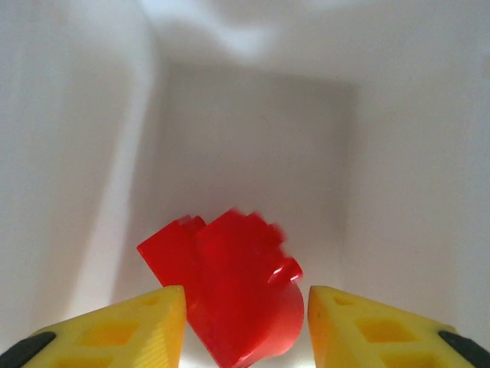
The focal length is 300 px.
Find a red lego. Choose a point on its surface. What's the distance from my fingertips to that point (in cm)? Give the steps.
Where the fingertips would meet: at (247, 301), depth: about 9.3 cm
Red lego: at (239, 279), depth: about 10.5 cm
Ahead = object depth - fingertip depth = 10.5 - 9.3 = 1.2 cm
Right of the fingertips: about -0.3 cm
Down from the fingertips: about -0.3 cm
Straight-line distance = sqrt(ahead^2 + right^2 + down^2) = sqrt(1.2^2 + (-0.3)^2 + (-0.3)^2) = 1.3 cm
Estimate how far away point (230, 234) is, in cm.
11.3
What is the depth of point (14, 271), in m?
0.071
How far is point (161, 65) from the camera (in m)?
0.143
